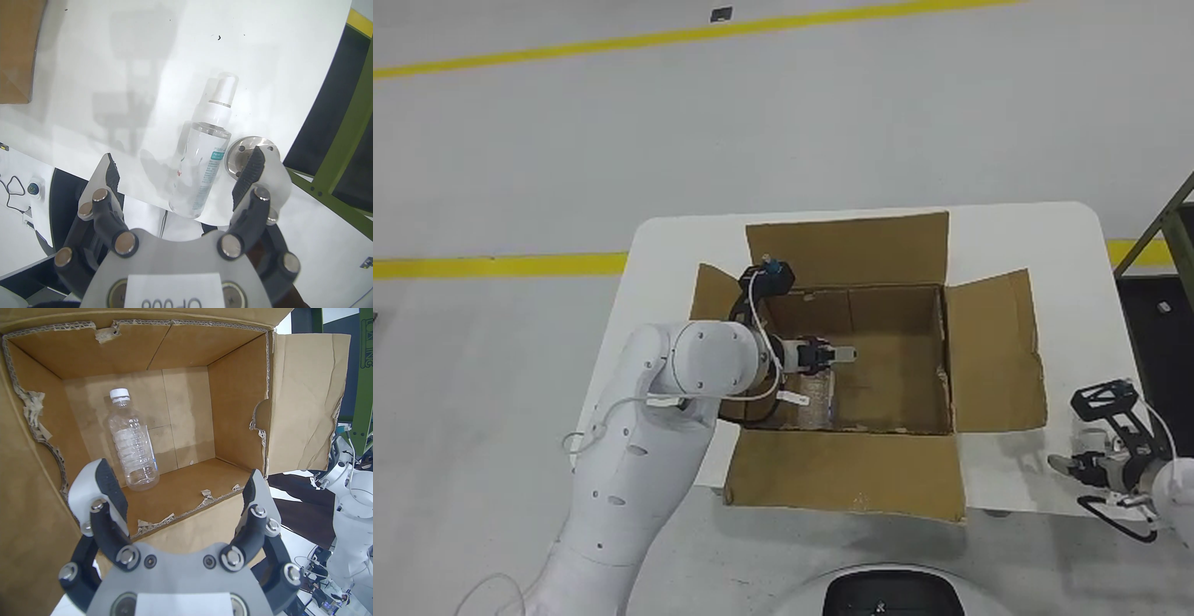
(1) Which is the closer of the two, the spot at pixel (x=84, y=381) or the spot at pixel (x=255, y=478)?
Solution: The spot at pixel (x=255, y=478).
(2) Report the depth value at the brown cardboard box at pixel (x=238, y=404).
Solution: Approx. 0.267 m.
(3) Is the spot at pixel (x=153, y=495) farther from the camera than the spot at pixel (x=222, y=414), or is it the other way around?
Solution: The spot at pixel (x=222, y=414).
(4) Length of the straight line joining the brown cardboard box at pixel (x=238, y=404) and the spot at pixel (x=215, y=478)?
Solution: Approx. 0.152 m.
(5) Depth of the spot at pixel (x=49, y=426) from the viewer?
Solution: Approx. 0.144 m.
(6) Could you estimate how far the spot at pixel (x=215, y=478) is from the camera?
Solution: Approx. 0.284 m.
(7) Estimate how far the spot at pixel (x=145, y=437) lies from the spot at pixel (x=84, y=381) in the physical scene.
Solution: Approx. 0.144 m.
